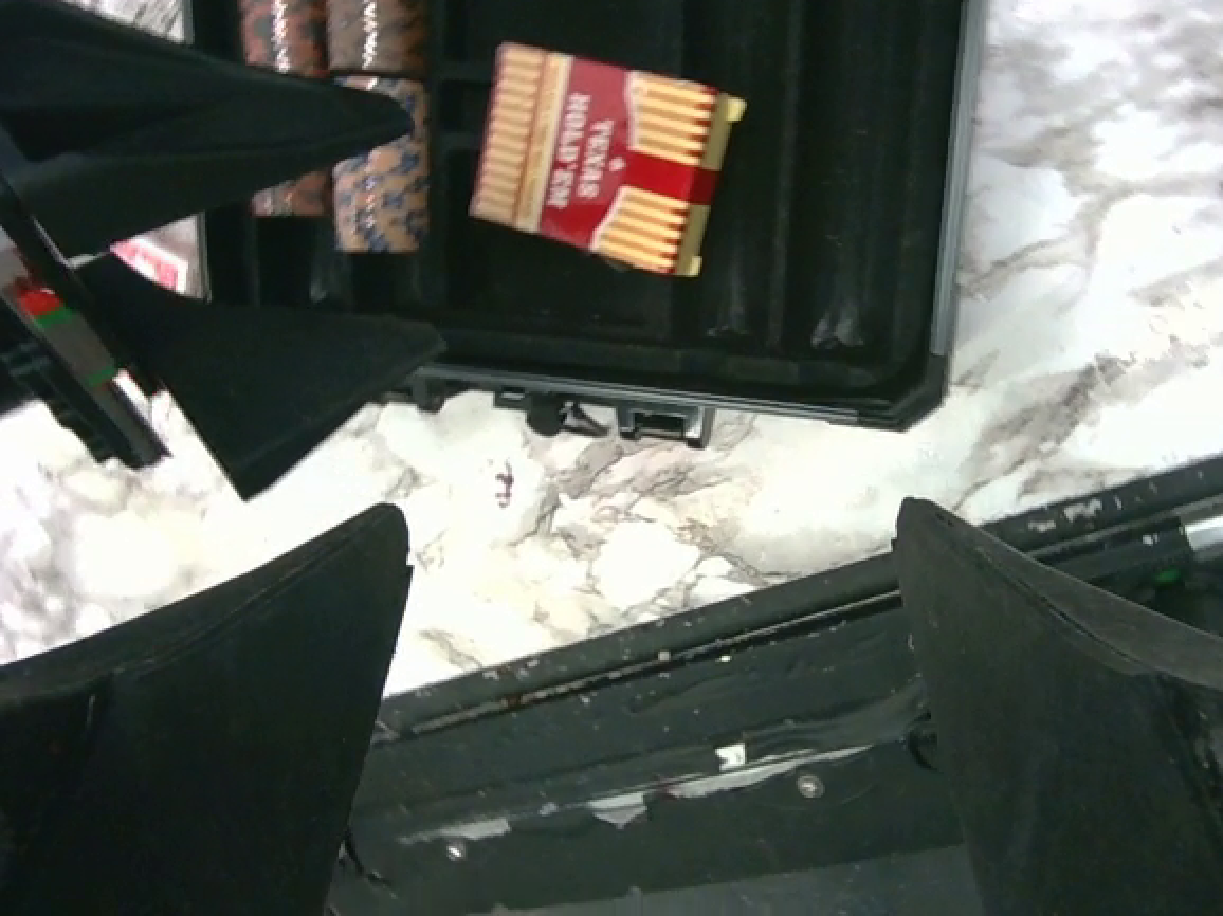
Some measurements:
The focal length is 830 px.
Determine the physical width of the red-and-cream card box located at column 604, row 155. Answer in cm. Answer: 6.4 centimeters.
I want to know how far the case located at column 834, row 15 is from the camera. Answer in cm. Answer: 29.2 centimeters.
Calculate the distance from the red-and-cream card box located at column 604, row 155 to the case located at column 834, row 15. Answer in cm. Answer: 9.5 centimeters.
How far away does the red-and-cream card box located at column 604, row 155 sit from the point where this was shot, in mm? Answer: 298 millimeters.
